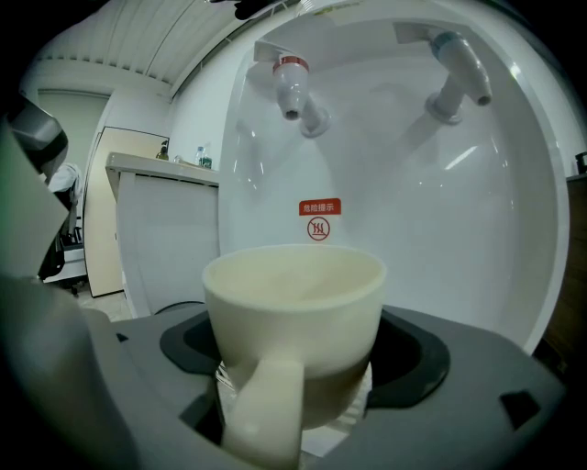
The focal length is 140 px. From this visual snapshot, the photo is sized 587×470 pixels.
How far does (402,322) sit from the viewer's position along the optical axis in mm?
70

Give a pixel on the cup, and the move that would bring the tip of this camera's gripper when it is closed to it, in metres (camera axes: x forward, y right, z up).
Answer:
(293, 317), offset (-0.047, 0.007, 0.015)

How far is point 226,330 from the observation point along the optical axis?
7.0 centimetres

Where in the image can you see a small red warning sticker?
[318,221]

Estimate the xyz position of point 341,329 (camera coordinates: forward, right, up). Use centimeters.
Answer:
(6.4, 2.5, -5.0)

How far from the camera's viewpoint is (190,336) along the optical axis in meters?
0.062

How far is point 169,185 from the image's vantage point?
15.64 inches

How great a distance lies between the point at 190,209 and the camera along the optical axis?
0.473m

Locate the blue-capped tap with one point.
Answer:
(459, 65)

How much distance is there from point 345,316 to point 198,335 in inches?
3.69

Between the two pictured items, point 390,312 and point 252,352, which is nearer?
point 252,352

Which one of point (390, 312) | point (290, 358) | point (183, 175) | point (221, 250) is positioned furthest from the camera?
point (221, 250)

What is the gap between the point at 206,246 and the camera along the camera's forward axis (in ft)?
1.766

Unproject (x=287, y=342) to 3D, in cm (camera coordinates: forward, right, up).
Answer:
(6.0, -0.4, -5.4)

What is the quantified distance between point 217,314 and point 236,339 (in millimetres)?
19

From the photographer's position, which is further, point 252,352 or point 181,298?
point 181,298

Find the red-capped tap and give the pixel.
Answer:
[292, 87]

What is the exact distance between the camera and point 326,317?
6.1cm

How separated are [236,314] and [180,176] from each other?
589mm

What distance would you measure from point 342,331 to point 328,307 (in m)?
0.021

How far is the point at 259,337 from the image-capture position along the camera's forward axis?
6.2 cm
